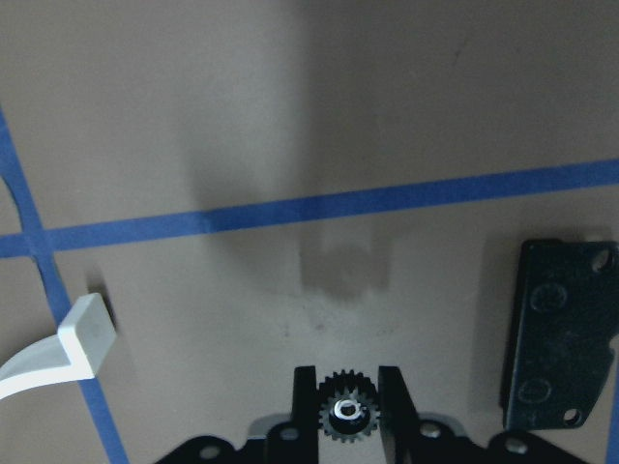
### Under 30 cm from the camera, the point at x=474, y=32? Format: JSON
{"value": true}

### Which of the two, the point at x=420, y=422 or the point at x=14, y=337, is further from the camera? Format: JSON
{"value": "point at x=14, y=337"}

### Camera-wise, the point at x=22, y=212 or the point at x=117, y=22, which is closer? Format: JSON
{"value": "point at x=117, y=22"}

### Find the distance between the point at x=420, y=422 and the point at x=102, y=47. I need it in cm. Format: JSON
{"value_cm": 15.9}

